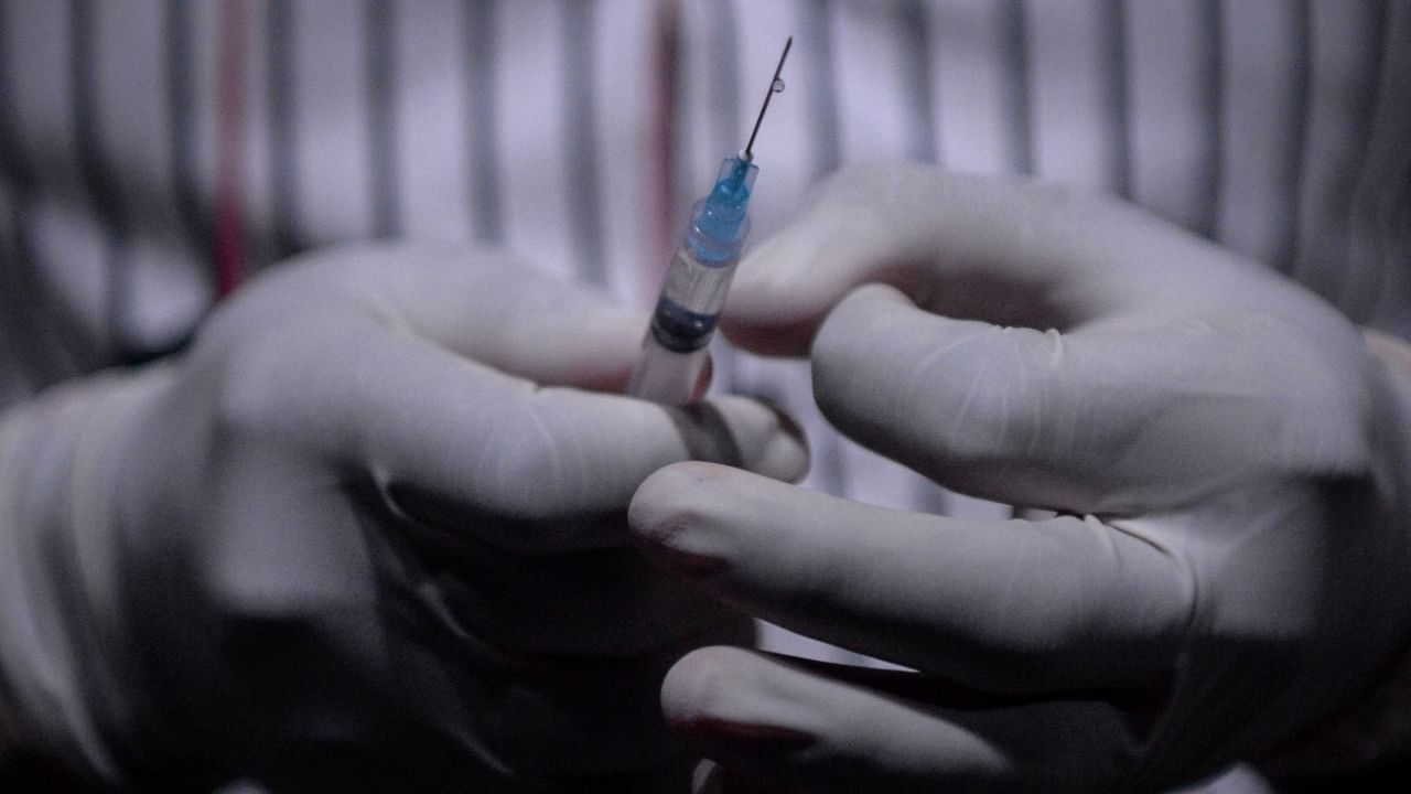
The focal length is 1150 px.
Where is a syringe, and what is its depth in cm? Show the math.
Pixel: (699, 277)
Edges: (656, 401), (789, 36)
Size in pixels = √((789 - 656)² + (401 - 36)²) = 388 px
Real size ≈ 5.7 cm
Depth = focal length · real size / size in pixels = 1150 · 5.7 / 388 = 16.9 cm
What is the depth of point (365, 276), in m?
0.208
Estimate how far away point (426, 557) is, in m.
0.185
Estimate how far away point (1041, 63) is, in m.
0.230
